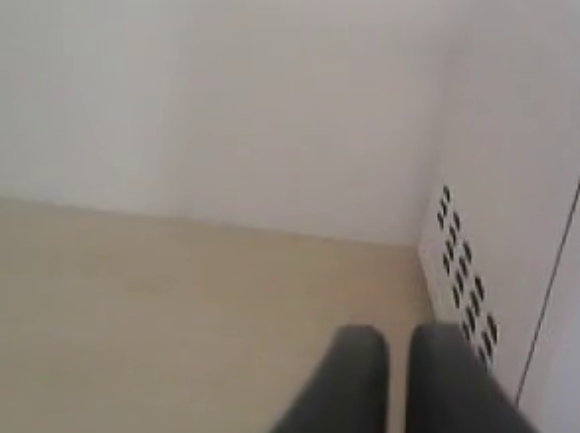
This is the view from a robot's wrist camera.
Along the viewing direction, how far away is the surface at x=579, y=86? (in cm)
41.4 cm or so.

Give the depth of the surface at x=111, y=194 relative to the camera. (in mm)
Close to 729 mm.

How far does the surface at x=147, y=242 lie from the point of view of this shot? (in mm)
Close to 710 mm.

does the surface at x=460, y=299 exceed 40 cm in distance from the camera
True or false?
True.

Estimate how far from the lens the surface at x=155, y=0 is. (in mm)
It's 662 mm away.

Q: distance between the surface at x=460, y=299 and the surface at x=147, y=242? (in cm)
About 24.6 cm.

